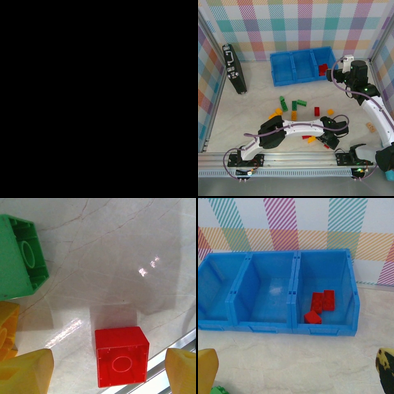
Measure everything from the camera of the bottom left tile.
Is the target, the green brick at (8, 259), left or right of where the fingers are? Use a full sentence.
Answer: To line up with the green brick at (8, 259), the gripper must shift left.
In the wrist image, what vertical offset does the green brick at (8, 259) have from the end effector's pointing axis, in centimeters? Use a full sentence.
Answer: In the gripper's own frame, the green brick at (8, 259)'s up/down displacement from the approach line is 5.8 centimeters up.
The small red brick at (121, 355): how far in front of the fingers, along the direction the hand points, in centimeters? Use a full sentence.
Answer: The gripper's remaining advance to be level with the small red brick at (121, 355) is 1.0 centimeters.
